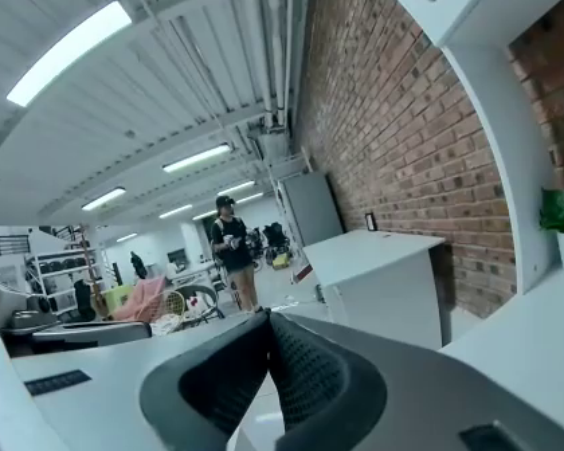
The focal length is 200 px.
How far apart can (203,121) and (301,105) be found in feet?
4.964

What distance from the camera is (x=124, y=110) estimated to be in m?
1.850

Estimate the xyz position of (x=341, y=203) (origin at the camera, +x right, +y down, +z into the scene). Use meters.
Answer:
(0.681, -0.249, 2.256)

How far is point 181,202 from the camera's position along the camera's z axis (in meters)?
4.224

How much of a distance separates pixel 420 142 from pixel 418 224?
0.449 metres

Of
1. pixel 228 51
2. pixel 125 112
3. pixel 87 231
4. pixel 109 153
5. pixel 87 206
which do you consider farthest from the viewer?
pixel 87 231

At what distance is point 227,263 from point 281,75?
83.41 inches

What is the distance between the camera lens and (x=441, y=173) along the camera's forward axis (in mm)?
735

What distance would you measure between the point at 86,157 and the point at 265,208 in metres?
3.436

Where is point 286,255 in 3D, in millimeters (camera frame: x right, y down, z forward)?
(108, 686, 4568)

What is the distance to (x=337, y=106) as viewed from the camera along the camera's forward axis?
56.73 inches

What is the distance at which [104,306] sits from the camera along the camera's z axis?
73.87 inches

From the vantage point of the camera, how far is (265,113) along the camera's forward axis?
264.7 cm

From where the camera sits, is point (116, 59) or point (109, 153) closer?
point (116, 59)

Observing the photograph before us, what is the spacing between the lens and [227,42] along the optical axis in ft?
5.081

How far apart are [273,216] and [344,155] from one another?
2851 mm

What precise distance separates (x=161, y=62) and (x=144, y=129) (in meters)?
1.196

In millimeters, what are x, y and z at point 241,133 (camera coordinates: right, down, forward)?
(-747, -1700, 3482)

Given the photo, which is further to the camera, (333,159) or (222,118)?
(222,118)

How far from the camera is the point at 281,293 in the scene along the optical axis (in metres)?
2.921

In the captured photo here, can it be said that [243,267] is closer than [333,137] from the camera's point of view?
No

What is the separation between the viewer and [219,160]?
3.943 metres

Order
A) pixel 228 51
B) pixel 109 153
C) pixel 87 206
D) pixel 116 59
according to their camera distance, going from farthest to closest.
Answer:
pixel 87 206, pixel 109 153, pixel 228 51, pixel 116 59
